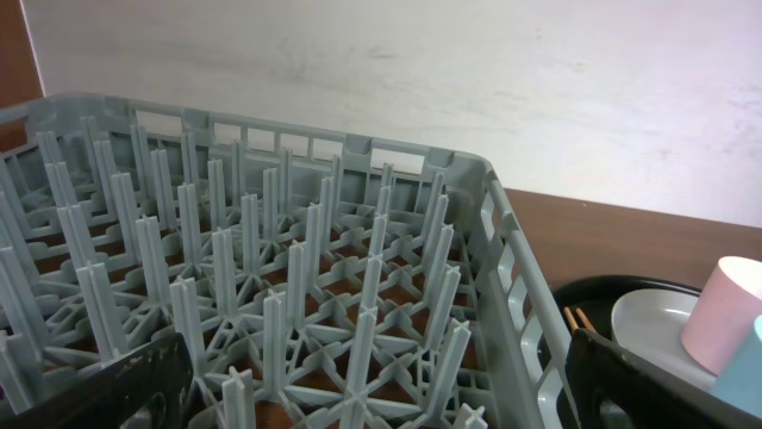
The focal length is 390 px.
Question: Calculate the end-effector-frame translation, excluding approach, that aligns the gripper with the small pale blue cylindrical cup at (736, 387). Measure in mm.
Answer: 245 right and 151 down

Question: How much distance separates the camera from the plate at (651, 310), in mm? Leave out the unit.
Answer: 382

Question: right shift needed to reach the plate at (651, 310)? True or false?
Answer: true

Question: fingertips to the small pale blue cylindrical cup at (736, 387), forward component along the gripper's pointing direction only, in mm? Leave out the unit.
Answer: 115

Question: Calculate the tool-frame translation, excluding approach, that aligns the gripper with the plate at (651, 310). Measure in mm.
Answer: 270 right and 181 down

